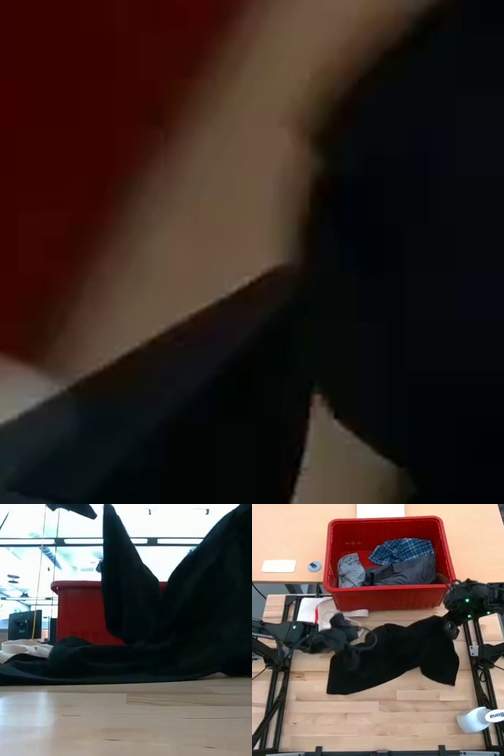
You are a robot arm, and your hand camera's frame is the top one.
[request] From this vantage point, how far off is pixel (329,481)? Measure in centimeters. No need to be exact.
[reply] 41 cm
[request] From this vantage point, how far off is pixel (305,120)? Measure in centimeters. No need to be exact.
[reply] 50 cm
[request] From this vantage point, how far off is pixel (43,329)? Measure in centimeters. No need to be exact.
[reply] 45 cm
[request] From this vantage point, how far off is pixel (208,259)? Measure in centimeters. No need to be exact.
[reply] 48 cm
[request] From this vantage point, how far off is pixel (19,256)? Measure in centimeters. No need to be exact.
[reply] 42 cm
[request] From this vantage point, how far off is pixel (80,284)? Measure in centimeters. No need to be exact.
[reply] 48 cm
